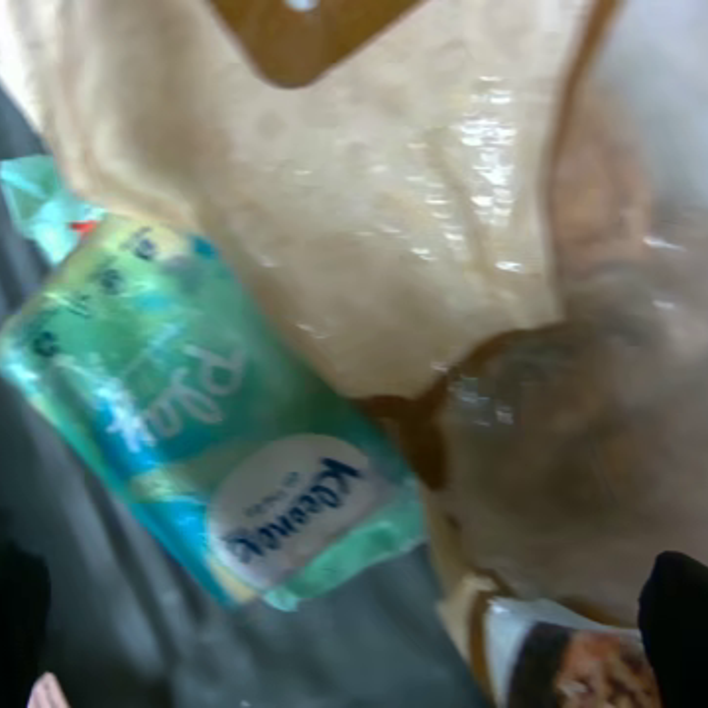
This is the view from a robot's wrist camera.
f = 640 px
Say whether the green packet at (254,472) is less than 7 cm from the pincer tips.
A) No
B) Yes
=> B) Yes
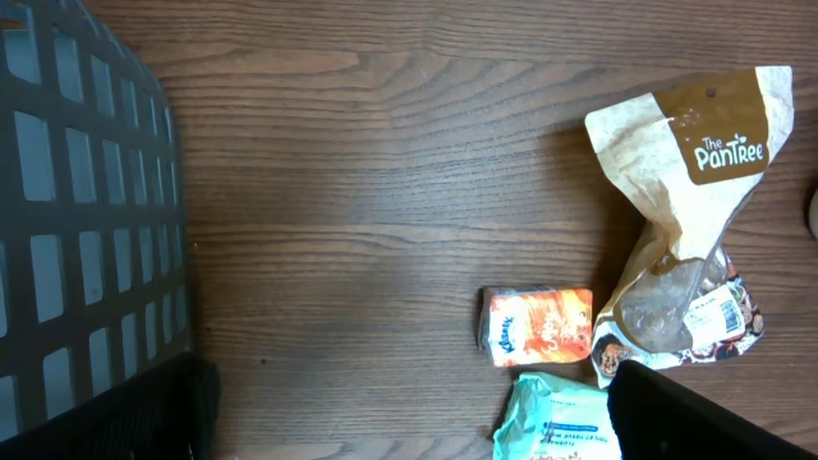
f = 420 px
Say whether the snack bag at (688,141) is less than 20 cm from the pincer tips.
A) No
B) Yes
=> A) No
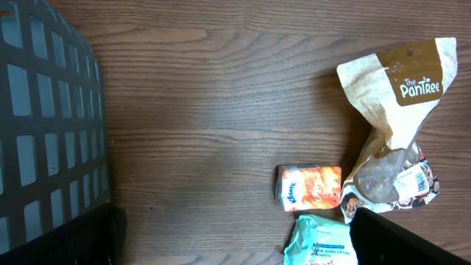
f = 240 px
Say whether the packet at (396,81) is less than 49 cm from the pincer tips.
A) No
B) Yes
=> B) Yes
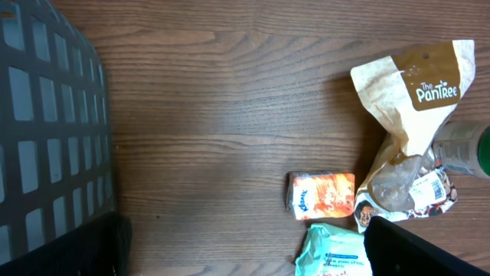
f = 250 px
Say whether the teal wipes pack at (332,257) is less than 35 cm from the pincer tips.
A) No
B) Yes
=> B) Yes
